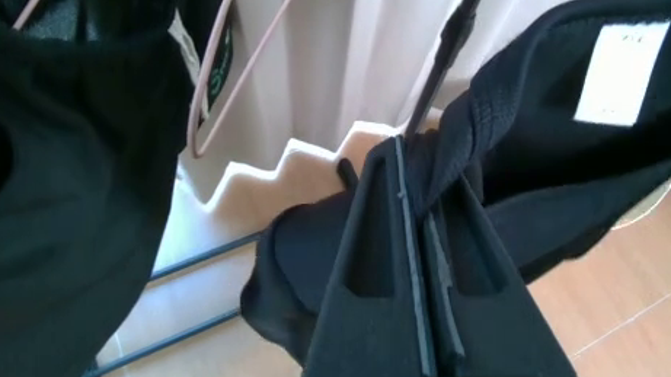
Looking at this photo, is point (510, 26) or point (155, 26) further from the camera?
point (510, 26)

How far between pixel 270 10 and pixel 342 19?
0.129m

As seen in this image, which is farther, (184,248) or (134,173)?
(184,248)

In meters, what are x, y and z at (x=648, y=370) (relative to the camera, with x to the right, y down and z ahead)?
(0.837, 0.488, 1.215)

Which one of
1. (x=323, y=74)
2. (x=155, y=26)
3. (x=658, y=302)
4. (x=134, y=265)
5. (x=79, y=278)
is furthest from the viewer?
(x=658, y=302)

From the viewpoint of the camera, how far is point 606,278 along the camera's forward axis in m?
1.306

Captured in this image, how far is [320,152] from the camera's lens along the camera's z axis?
1367 mm

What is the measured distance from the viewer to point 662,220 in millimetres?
1381

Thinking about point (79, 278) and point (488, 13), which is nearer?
point (79, 278)

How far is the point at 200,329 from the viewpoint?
1.164 m

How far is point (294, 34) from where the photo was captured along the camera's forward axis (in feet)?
3.027

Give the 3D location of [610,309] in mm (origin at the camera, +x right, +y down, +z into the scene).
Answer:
(766, 338, 1273)

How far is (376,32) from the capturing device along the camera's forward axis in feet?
3.257

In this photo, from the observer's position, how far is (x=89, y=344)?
20.95 inches

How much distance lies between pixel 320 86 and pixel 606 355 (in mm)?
1026

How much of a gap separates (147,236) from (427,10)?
702mm

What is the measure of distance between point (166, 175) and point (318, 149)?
2.803ft

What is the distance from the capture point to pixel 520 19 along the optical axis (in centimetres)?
108.5

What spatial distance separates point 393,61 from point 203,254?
0.675m

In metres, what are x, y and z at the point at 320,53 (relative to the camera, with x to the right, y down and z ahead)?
(-0.029, -0.274, 0.960)

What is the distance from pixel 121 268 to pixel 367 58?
748 mm

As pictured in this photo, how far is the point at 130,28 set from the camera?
35.3 centimetres

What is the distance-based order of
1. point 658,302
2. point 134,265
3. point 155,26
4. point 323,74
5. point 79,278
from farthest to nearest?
point 658,302, point 323,74, point 134,265, point 79,278, point 155,26
